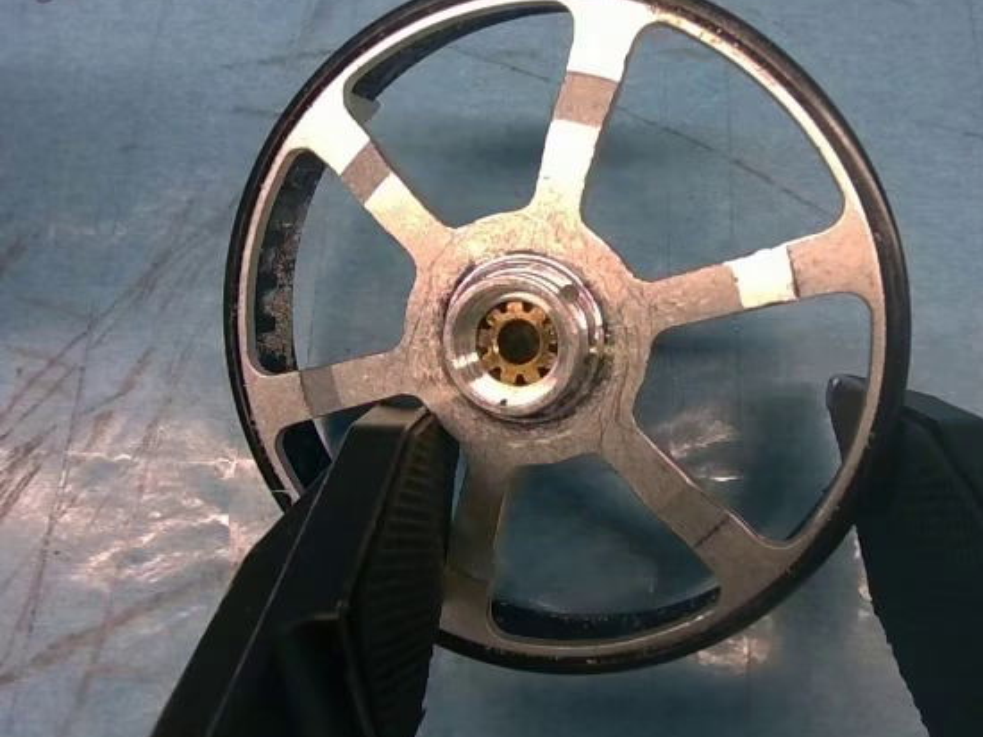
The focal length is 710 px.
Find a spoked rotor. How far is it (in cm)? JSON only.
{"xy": [569, 312], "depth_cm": 8.3}
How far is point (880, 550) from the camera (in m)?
0.084
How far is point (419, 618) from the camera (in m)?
0.076
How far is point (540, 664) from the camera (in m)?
0.087
